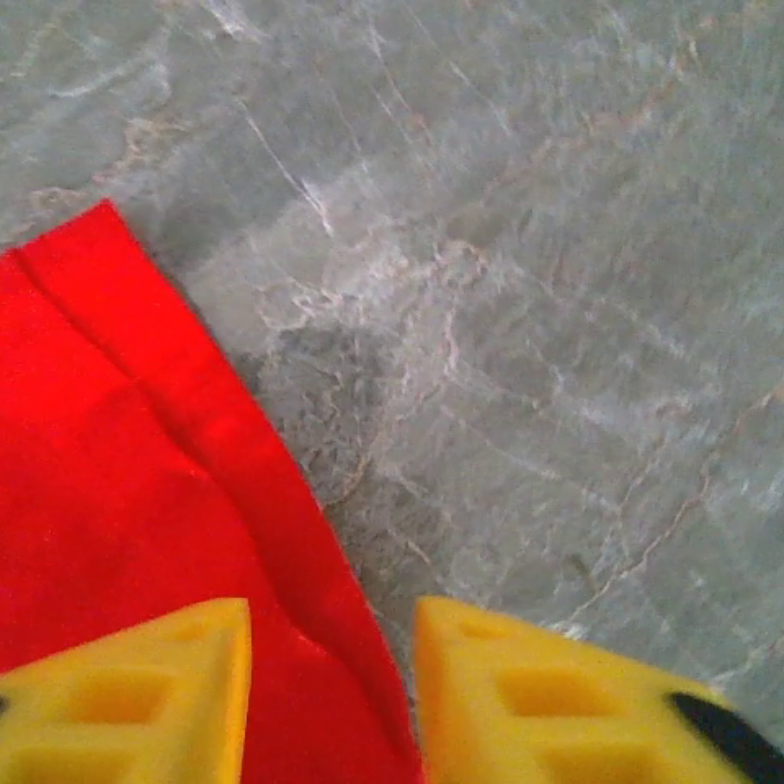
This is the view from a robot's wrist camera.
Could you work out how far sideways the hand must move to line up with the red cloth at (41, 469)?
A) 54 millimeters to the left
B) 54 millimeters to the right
A
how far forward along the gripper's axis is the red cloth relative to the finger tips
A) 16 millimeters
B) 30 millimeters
B
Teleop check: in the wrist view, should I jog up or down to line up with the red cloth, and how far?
8 millimeters up
